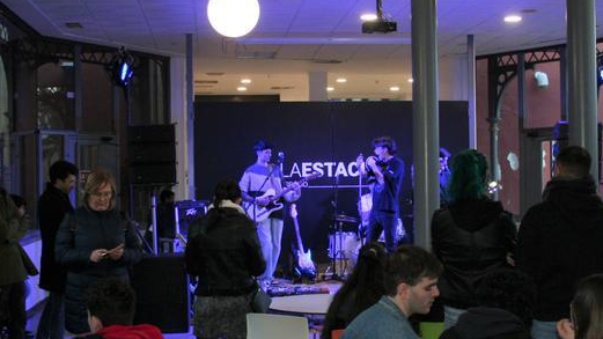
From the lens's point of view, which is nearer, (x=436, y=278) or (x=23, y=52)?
(x=436, y=278)

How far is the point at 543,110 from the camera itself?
655 inches

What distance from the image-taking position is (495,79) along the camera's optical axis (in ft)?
56.2

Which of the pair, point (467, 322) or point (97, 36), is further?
point (97, 36)

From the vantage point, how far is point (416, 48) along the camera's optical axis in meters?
7.69

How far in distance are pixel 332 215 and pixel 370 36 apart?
290cm

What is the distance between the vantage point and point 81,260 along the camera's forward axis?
19.3 feet

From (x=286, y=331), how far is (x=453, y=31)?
9.87 metres

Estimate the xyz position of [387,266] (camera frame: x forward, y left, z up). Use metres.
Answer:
(3.45, -0.32, -0.37)

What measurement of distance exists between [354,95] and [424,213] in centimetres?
1815

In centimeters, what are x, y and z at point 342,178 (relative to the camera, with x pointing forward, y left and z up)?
(1469, -65, -15)

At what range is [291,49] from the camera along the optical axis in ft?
52.4

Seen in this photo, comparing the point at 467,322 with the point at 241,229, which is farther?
the point at 241,229

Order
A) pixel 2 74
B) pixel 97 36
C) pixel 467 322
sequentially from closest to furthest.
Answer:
pixel 467 322
pixel 2 74
pixel 97 36

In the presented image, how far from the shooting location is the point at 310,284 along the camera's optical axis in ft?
39.9

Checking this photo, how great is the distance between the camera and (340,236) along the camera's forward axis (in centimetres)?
1293

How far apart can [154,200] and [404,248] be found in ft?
26.1

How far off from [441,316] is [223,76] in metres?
16.1

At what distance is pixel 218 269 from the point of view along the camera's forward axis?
5.62 metres

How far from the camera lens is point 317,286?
38.4 ft

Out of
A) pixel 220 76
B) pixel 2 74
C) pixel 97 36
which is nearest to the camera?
pixel 2 74

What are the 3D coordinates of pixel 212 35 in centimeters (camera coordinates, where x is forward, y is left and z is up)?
(1444, 140, 211)

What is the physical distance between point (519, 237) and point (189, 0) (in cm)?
790
